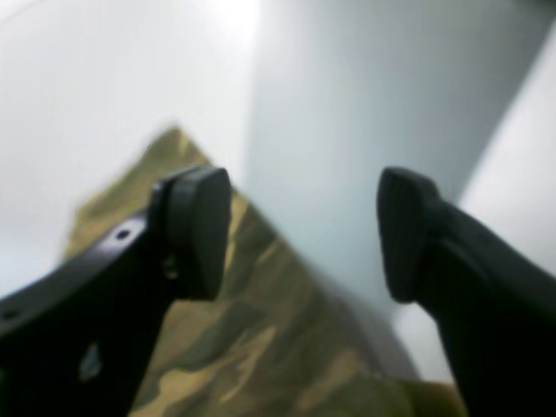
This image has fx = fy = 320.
Which lies at a shorter distance from the camera: the point at (311, 45) or the point at (241, 317)? The point at (241, 317), by the look of it.
How far off is the fabric at (252, 324) from whoever took this picture? Close to 16.9 cm.
Distance of the point at (456, 61) from the lens? Looks like 17.3 cm.
What distance is the point at (496, 103) from the camera at? Its depth is about 15.7 cm.
